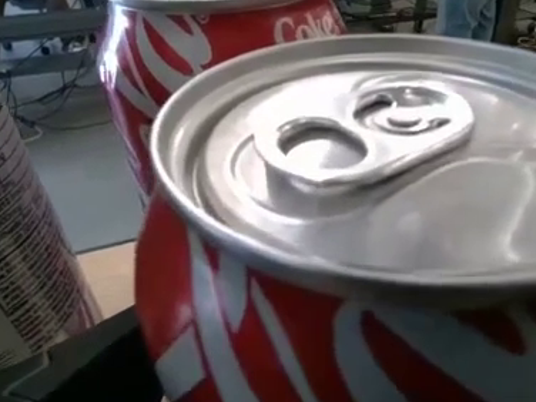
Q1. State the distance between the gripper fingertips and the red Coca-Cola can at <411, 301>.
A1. Distance is 5.7 centimeters.

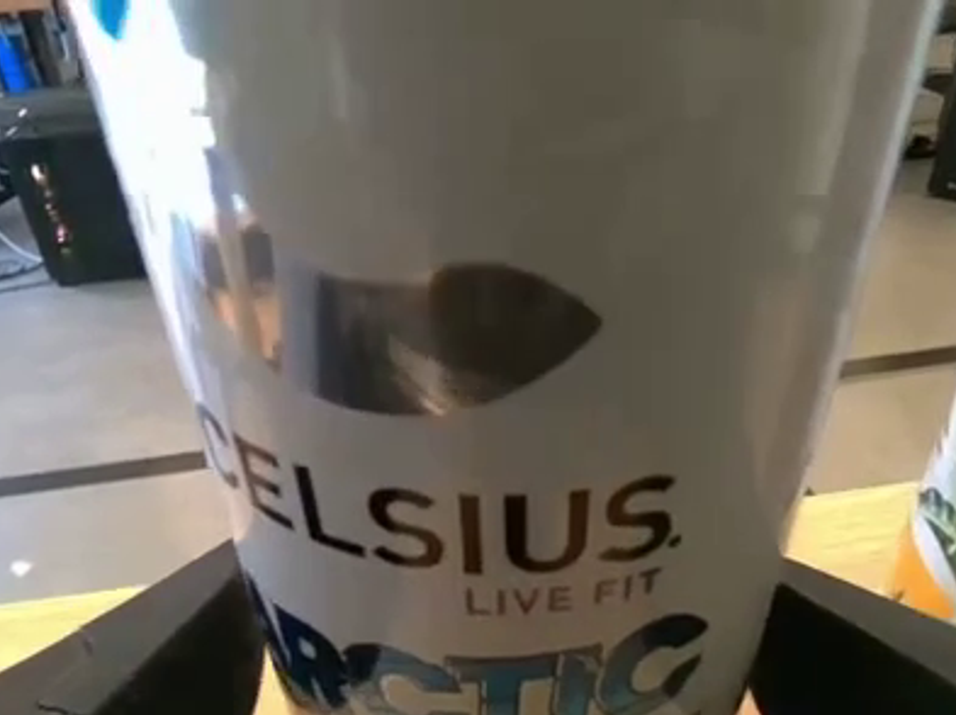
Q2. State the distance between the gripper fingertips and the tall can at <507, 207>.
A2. Distance is 6.9 centimeters.

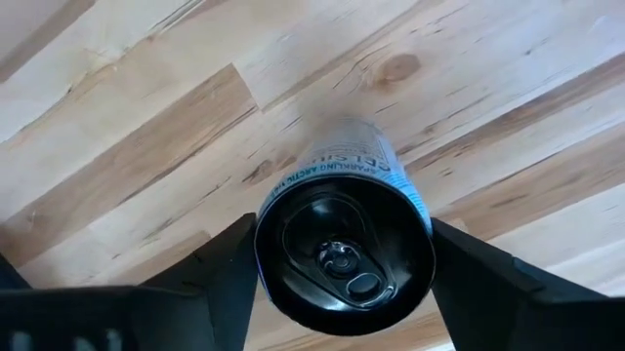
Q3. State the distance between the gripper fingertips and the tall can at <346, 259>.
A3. Distance is 1.8 centimeters.

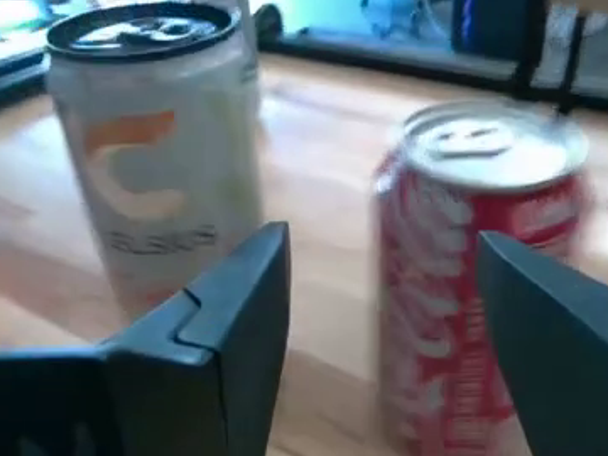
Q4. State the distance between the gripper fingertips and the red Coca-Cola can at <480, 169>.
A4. Distance is 5.1 centimeters.

